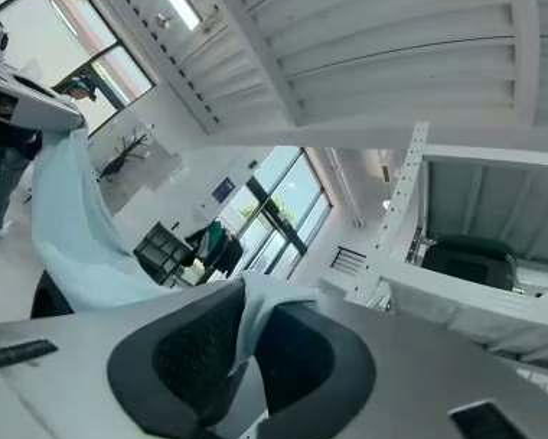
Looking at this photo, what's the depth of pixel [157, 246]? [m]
approximately 3.232m

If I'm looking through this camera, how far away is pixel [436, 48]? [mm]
approximately 953mm

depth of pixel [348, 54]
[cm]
approximately 132.3cm

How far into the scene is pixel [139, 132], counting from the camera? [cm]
approximately 218.5cm

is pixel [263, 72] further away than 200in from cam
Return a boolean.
false

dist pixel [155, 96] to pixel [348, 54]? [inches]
approximately 110.2in

